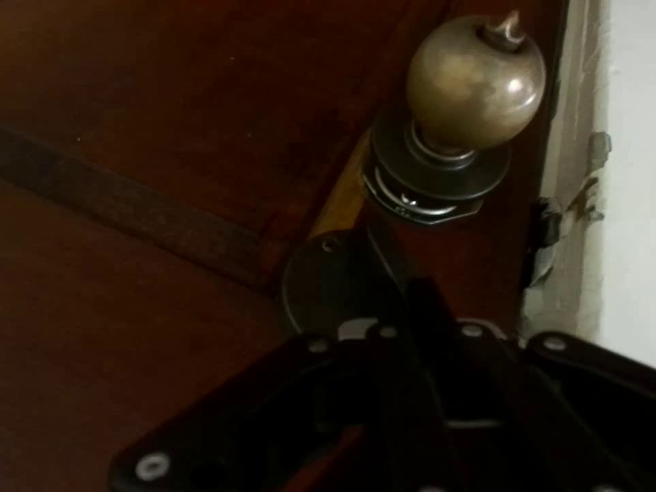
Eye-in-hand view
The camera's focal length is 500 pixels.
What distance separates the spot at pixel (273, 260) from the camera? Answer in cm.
Looks like 24.4 cm.
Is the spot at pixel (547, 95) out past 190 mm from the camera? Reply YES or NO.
YES.
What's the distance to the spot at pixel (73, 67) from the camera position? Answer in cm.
Approximately 29.8 cm.
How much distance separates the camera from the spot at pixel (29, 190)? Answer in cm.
Estimated at 24.2 cm.
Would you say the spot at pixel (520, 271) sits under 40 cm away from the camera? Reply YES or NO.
YES.
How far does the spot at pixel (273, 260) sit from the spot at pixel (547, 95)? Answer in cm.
Just about 21.0 cm.
